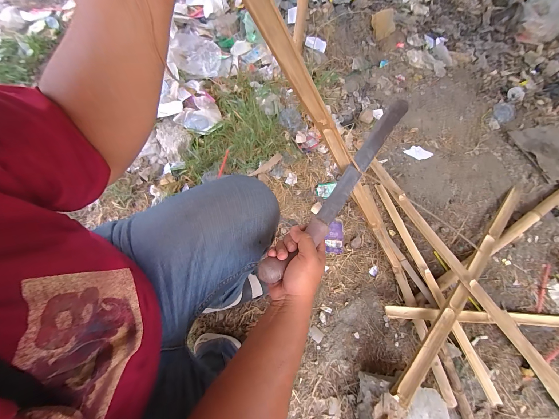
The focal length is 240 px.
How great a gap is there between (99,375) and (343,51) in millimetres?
1369

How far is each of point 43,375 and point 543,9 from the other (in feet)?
7.11

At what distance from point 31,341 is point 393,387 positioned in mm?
667

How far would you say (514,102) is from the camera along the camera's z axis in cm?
105.4

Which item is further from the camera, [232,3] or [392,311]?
[232,3]

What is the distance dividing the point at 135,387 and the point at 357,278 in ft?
2.19

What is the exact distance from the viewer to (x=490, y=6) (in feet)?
4.31

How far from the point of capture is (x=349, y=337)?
698mm

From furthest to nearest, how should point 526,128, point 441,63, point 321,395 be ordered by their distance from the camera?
point 441,63 → point 526,128 → point 321,395

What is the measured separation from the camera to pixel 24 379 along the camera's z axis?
0.582 feet

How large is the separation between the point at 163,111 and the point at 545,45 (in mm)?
1894

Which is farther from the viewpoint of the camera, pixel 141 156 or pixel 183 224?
pixel 141 156

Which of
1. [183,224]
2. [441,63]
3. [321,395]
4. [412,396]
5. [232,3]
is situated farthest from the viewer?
[232,3]

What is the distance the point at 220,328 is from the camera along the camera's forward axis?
0.69 m

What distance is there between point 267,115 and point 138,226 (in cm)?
74.7

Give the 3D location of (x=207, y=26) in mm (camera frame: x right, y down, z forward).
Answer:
(-349, -893, 1152)

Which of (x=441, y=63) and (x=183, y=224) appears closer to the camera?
(x=183, y=224)

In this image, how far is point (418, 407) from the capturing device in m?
0.56

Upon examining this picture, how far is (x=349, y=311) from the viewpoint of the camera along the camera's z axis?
28.88 inches

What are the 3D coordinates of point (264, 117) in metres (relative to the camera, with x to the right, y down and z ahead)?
(-0.060, -0.376, 0.964)

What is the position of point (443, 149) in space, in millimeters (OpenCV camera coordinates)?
(656, -240, 946)

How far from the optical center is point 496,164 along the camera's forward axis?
0.92 meters

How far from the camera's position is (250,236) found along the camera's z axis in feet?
1.33
